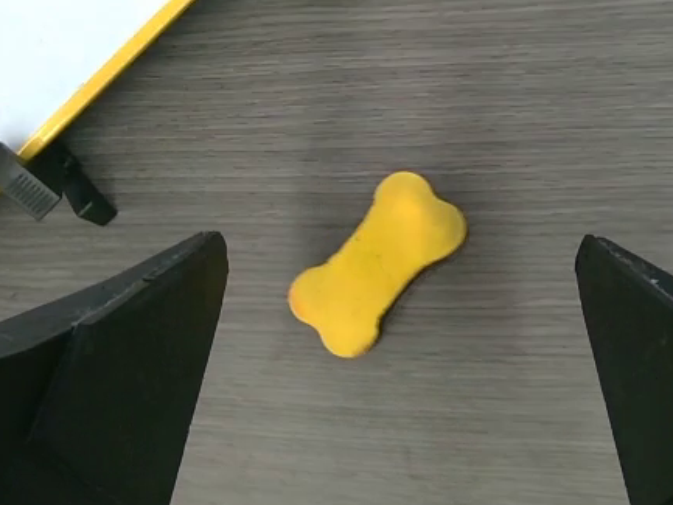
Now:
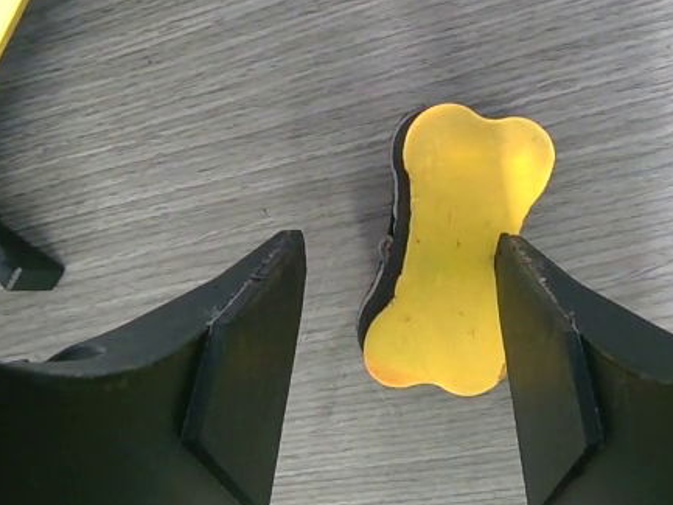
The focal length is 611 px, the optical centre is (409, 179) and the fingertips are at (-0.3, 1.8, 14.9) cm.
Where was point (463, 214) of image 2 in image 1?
[388, 242]
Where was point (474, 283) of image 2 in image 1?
[374, 284]
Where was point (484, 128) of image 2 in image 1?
[426, 197]
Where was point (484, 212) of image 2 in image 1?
[402, 245]
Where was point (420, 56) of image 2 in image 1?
[403, 127]
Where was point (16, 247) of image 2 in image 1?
[88, 191]
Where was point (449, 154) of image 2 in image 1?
[399, 205]
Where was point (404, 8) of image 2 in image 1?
[400, 94]
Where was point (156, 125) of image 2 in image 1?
[213, 129]
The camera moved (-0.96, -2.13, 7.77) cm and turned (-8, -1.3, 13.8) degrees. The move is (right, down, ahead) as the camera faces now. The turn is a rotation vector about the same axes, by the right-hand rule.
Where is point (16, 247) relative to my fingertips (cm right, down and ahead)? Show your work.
Match in image 1: (88, 191)
Lens distortion: small
With the camera's turn undone = (88, 191) rotated by (8, 1.3, -13.8) degrees = (108, 180)
Disparity in x = 108 - 16 = 92 px
Pixels from centre = 108 - 409 = -301 px
Depth = (focal length * move right - pixels from centre * move ahead) / disparity = (611 * (-0.96) - (-301) * 7.77) / 92 = (-586.56 - (-2338.77)) / 92 = 1752.21 / 92 = 19.0 cm
Right of the camera ~ -12.4 cm
Down from the camera ~ 2.2 cm
From the fingertips = (right, down, depth) - fingertips = (-12.4, 2.2, 19.0) - (-0.3, 1.8, 14.9) = (-12.1, 0.4, 4.1) cm
Would the fingertips close on that exact spot? no
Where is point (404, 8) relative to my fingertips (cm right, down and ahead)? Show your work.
Match in image 1: (400, 94)
Lens distortion: small, but there's too little parallax to triangulate reliably
Depth ~ 16.7 cm
Right of the camera = (x - centre x) * depth / focal length = (404 - 409) * 16.7 / 611 = -0.1 cm
Down from the camera = (y - centre y) * depth / focal length = (8 - 179) * 16.7 / 611 = -4.7 cm
From the fingertips = (right, down, depth) - fingertips = (-0.1, -4.7, 16.7) - (-0.3, 1.8, 14.9) = (0.2, -6.5, 1.8) cm
Would the fingertips close on that exact spot? no
